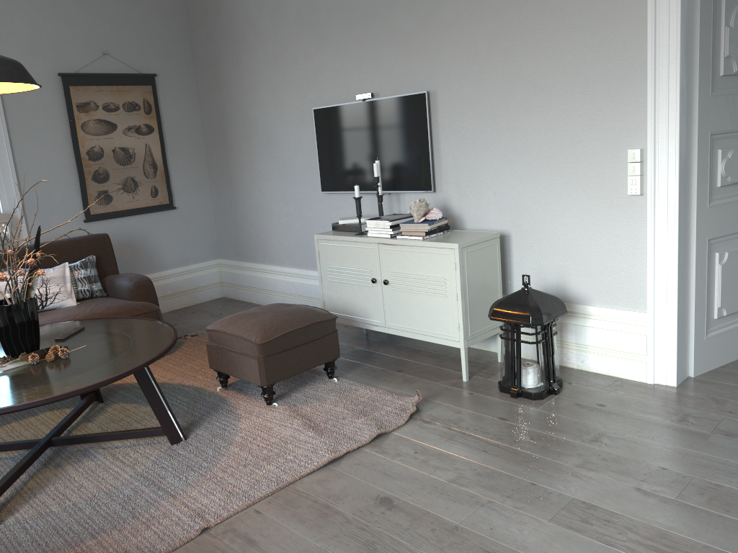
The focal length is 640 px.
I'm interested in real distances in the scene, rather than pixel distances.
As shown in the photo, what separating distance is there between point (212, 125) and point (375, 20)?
2118 millimetres

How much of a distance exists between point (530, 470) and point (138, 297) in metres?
2.83

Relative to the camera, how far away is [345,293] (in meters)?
3.99

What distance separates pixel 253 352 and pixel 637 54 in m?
2.32

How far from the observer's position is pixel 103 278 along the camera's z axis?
456 cm

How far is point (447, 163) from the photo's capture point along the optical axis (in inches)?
152

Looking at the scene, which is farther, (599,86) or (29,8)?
(29,8)

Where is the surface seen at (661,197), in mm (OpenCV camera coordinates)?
(1375, -351, 2999)

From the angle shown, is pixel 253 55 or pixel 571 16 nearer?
pixel 571 16

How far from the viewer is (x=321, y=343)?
344 centimetres

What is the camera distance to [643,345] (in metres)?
3.19

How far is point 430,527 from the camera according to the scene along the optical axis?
2.19m

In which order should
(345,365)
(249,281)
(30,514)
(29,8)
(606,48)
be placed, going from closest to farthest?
(30,514) < (606,48) < (345,365) < (29,8) < (249,281)

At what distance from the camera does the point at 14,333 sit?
279 centimetres

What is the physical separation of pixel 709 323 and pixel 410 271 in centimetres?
156

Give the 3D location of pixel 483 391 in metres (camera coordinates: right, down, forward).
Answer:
(0.59, 0.61, 3.29)

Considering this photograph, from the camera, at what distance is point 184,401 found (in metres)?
3.49

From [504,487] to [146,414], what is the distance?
1924 millimetres

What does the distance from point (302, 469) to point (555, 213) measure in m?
1.88

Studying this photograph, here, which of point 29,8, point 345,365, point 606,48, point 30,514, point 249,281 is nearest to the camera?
point 30,514

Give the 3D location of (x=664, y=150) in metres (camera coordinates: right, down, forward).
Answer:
(1.36, -0.56, 2.95)

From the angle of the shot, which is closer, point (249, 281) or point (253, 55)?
point (253, 55)

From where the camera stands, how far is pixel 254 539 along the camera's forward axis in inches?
87.2
